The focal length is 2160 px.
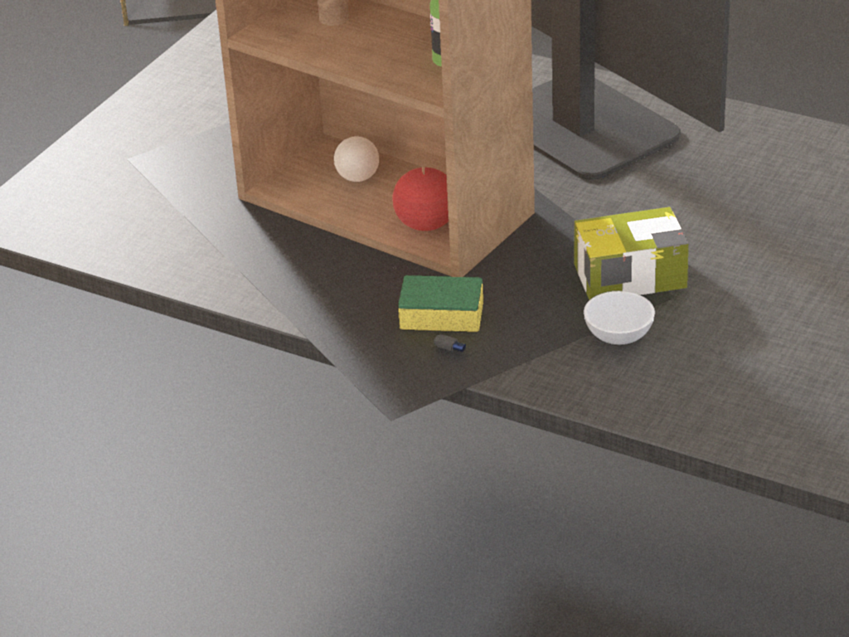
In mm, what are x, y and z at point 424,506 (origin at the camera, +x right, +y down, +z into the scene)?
(1, 278, 3191)

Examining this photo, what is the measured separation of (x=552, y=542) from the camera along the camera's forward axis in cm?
311.7

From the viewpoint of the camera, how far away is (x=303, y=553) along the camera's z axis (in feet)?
10.24

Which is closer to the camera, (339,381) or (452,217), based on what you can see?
(452,217)

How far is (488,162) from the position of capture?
2543 mm

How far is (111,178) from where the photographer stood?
2788 mm

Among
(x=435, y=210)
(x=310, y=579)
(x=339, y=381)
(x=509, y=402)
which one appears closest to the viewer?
(x=509, y=402)

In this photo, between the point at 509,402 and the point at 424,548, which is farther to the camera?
the point at 424,548

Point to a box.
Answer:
(631,253)

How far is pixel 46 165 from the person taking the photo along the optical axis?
282.1cm

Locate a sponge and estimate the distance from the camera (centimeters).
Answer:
(441,303), 247.5 centimeters

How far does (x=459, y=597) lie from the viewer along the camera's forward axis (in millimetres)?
3034

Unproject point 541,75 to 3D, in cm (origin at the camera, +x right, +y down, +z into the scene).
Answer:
(16.0, -33.2, 294.8)

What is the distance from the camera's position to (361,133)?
2.79m

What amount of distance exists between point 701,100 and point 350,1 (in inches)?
17.62

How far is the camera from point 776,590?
3.02 m

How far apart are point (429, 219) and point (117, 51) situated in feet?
6.18

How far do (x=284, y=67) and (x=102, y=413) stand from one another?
89.7cm

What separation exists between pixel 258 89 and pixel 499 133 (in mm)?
331
